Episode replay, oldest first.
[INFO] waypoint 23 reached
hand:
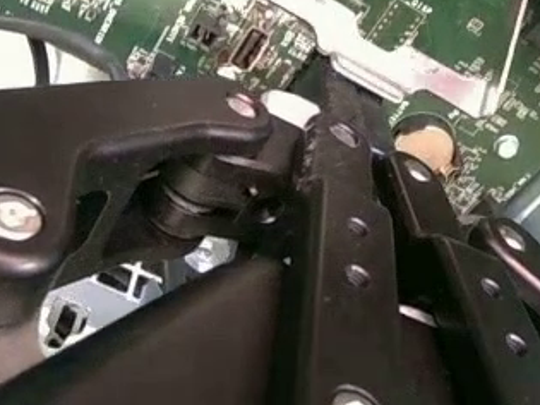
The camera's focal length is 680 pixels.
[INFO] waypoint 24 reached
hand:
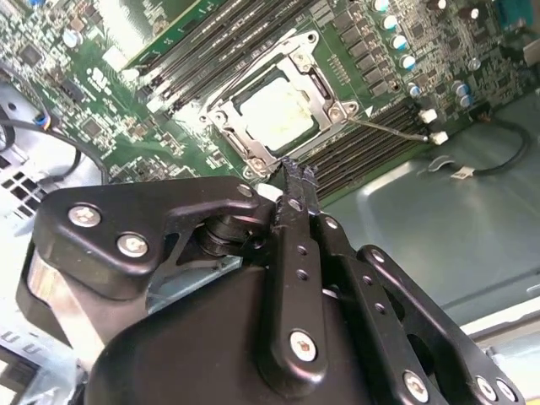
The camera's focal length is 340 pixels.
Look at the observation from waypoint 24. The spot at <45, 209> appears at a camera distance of 7 centimetres.
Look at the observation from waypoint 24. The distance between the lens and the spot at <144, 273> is 7 centimetres.
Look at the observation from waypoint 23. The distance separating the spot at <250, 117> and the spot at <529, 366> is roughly 6 centimetres.
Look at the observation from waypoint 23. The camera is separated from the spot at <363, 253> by 9 centimetres.
